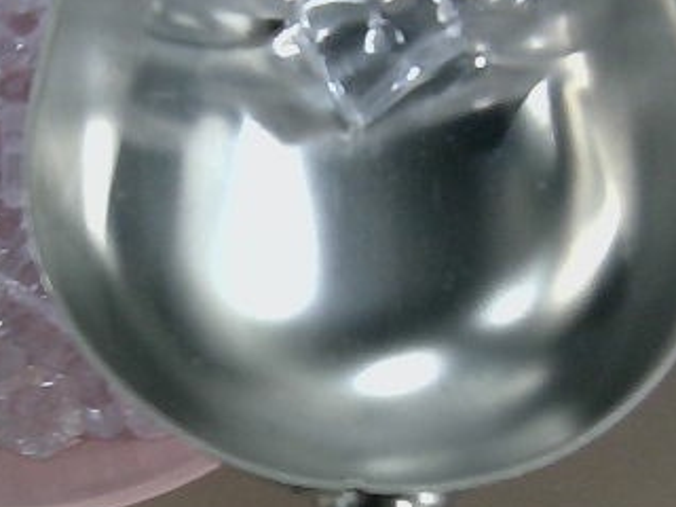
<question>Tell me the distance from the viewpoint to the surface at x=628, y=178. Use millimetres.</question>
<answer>~149mm</answer>
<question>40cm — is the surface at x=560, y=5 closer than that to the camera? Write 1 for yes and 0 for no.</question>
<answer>1</answer>
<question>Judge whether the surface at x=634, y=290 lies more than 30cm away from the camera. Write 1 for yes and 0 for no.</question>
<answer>0</answer>
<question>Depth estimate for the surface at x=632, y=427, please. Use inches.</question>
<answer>~11.7in</answer>
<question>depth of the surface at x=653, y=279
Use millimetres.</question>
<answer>~142mm</answer>
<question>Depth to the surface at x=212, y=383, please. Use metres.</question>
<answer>~0.133m</answer>
